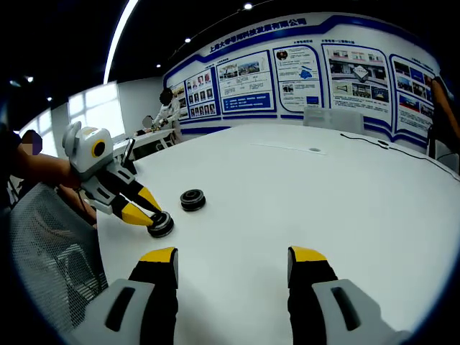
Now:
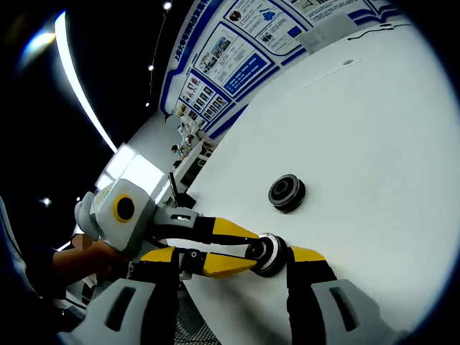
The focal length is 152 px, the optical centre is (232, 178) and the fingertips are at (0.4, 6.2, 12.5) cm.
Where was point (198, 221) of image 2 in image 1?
[132, 182]
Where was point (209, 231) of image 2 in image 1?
[136, 192]
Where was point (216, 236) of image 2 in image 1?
[138, 197]
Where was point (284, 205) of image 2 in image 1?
[185, 204]
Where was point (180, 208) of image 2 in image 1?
[125, 169]
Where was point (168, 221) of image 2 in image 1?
[115, 172]
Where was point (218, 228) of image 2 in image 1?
[142, 193]
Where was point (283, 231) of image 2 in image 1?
[176, 218]
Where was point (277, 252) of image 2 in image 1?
[166, 224]
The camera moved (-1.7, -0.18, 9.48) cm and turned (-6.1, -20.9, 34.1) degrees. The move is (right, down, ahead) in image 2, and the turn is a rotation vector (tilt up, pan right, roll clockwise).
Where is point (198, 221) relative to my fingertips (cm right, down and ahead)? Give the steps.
Same point in image 1: (132, 182)
Lens distortion: too large to triangulate
Depth by eye ≈ 15.6 cm
Right of the camera ≈ -3.7 cm
Down from the camera ≈ 4.6 cm
From the fingertips = (right, down, depth) − fingertips = (-3.7, 4.6, 15.6) − (0.4, 6.2, 12.5) = (-4.1, -1.6, 3.1) cm
Between the fingers? no
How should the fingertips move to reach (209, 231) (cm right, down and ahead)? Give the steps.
Same point in image 1: (136, 192)
Lens distortion: too large to triangulate
Depth by eye ≈ 14.6 cm
Right of the camera ≈ -2.4 cm
Down from the camera ≈ 5.4 cm
From the fingertips = (right, down, depth) − fingertips = (-2.4, 5.4, 14.6) − (0.4, 6.2, 12.5) = (-2.8, -0.8, 2.1) cm
Between the fingers? no
